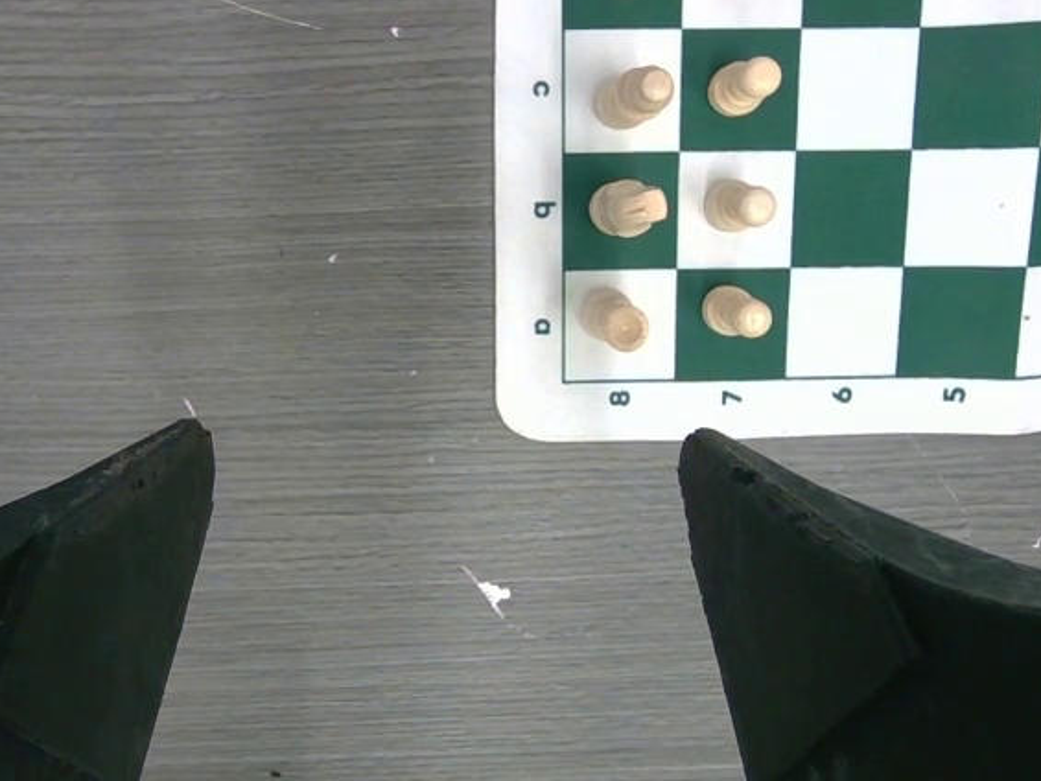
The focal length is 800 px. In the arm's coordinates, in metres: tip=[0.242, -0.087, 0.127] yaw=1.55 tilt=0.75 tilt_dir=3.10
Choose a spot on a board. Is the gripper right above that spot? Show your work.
Board: pixel (992, 140)
Going straight down, the gripper lands at: (442, 354)
Gap right in the picture: about 0.174 m
Gap up in the picture: about 0.069 m
Picture right, in the arm's axes = (cos(yaw), sin(yaw)) = (cos(1.55), sin(1.55)) = (0.021, 1.000)
Picture up, in the arm's axes = (-sin(yaw), cos(yaw)) = (-1.000, 0.021)
Move = gap right * picture right + gap up * picture up = 0.174 * (0.021, 1.000) + 0.069 * (-1.000, 0.021) = (-0.065, 0.175) m
Target = tip + move = (0.242, -0.087) + (-0.065, 0.175) = (0.177, 0.088) m
Distance to move = sqrt((-0.065)^2 + 0.175^2) = 0.187 m
Lined up (within 0.02 m)? 0.187 >= 0.02, so no
